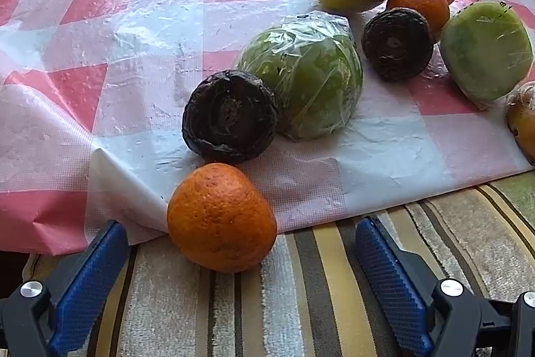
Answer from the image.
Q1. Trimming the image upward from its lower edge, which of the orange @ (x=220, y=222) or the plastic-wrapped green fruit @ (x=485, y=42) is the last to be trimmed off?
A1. The plastic-wrapped green fruit.

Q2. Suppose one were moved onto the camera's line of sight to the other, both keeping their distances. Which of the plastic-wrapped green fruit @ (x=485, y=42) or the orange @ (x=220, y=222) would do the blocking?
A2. The orange.

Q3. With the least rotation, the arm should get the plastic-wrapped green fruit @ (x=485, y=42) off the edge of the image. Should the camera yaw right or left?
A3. Left.

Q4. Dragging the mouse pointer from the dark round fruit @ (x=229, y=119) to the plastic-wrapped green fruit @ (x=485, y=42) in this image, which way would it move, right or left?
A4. Right.

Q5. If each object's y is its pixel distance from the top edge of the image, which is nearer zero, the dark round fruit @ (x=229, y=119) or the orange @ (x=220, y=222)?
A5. The dark round fruit.

